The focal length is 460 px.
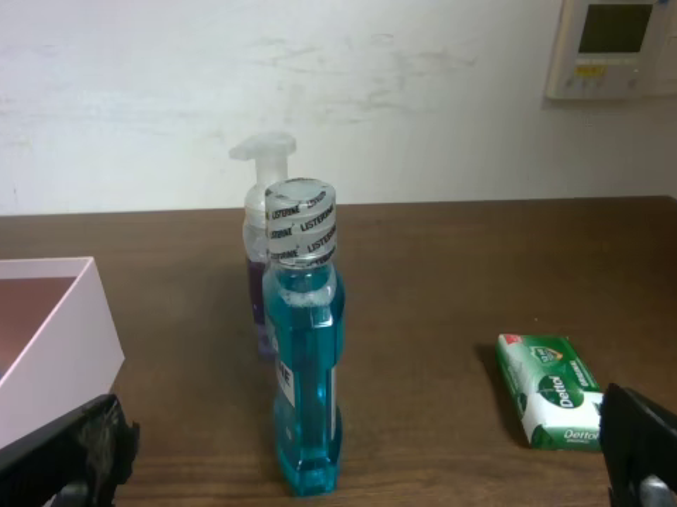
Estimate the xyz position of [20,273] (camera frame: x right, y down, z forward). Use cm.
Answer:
(-21.7, 1.4, 31.3)

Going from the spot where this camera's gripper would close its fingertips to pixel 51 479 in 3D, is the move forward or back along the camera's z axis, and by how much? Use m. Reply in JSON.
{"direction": "back", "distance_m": 0.028}

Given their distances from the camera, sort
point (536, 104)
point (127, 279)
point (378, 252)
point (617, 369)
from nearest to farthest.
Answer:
1. point (617, 369)
2. point (127, 279)
3. point (378, 252)
4. point (536, 104)

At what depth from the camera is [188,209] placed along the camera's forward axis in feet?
2.058

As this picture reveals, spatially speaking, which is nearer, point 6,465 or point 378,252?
point 6,465

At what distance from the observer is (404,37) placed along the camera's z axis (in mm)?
546

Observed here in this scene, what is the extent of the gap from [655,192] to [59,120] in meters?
0.837

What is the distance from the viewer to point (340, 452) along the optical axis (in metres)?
0.286

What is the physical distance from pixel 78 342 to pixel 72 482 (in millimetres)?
249

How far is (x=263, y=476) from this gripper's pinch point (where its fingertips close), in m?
0.207

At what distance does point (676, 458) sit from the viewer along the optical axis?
67 mm

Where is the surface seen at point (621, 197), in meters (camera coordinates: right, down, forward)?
(0.425, -0.084, 0.677)

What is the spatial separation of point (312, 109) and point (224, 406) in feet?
1.279

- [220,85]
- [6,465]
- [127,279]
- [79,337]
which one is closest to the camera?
[6,465]

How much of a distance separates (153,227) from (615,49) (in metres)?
0.628

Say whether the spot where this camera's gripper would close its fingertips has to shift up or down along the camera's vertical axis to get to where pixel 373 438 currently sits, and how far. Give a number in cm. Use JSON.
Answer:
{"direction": "down", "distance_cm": 8.5}

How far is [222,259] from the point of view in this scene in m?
0.506

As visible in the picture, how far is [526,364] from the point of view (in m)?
0.314

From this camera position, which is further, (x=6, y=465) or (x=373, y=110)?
(x=373, y=110)

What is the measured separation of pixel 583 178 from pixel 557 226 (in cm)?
13.4

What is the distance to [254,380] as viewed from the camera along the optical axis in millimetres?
341

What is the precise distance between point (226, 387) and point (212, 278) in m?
0.160

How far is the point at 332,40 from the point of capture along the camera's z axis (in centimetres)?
54.0

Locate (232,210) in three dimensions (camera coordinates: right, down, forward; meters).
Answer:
(-0.144, -0.059, 0.624)

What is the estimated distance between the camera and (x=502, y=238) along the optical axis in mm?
553

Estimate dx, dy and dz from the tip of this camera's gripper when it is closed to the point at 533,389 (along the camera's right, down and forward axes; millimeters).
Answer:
(125, 53, 198)

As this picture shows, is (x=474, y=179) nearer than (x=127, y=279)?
No
